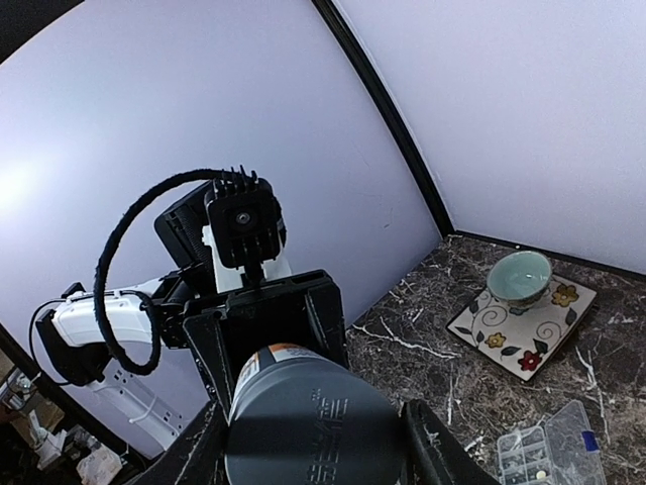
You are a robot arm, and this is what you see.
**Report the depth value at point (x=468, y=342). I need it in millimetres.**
Looks like 534 mm.

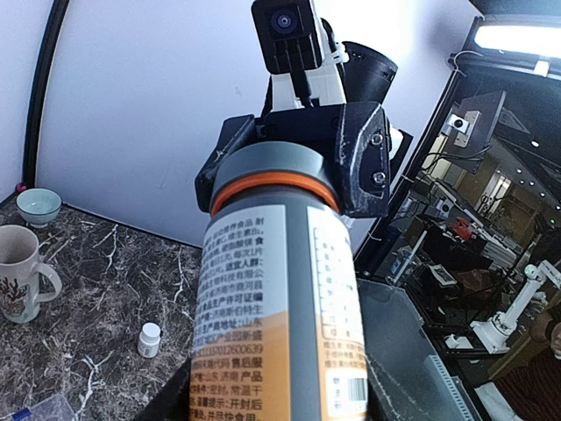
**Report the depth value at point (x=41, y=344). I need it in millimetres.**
Looks like 337 mm.

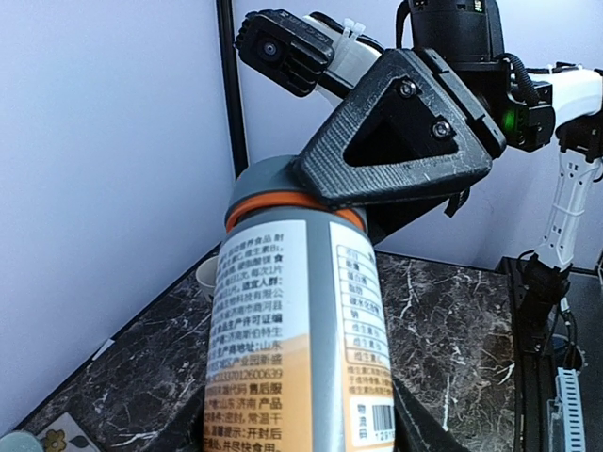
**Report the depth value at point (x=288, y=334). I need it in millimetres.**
Looks like 74 mm.

